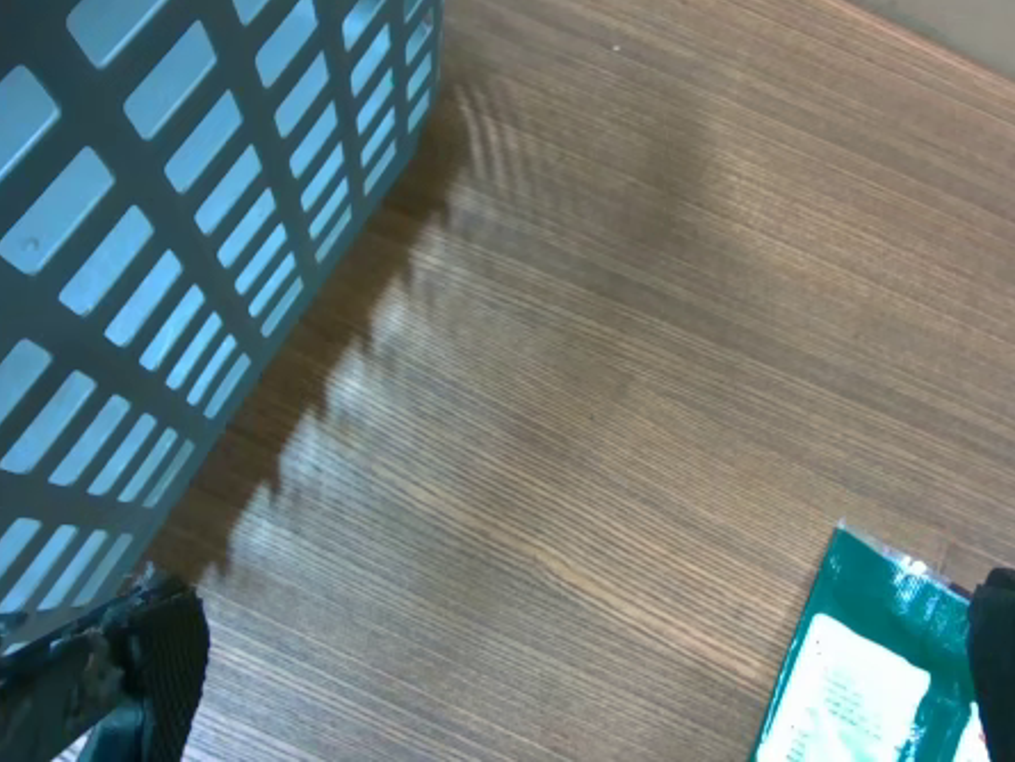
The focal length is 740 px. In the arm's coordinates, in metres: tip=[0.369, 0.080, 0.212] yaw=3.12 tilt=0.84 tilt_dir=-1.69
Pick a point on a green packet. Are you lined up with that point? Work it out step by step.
Green packet: pixel (872, 692)
Spot straight below the gripper: (529, 634)
Error right in the image ≈ 0.140 m
Error up in the image ≈ -0.021 m
Image right, in the arm's axes = (cos(yaw), sin(yaw)) = (cos(3.12), sin(3.12)) = (-1.000, 0.022)
Image up, in the arm's axes = (-sin(yaw), cos(yaw)) = (-0.022, -1.000)
Move = error right * image right + error up * image up = 0.140 * (-1.000, 0.022) + (-0.021) * (-0.022, -1.000) = (-0.140, 0.024) m
Goal = tip + move = (0.369, 0.080) + (-0.140, 0.024) = (0.229, 0.104) m
Distance to move = sqrt((-0.140)^2 + 0.024^2) = 0.142 m
Lined up (within 0.02 m)? 0.142 >= 0.02, so no
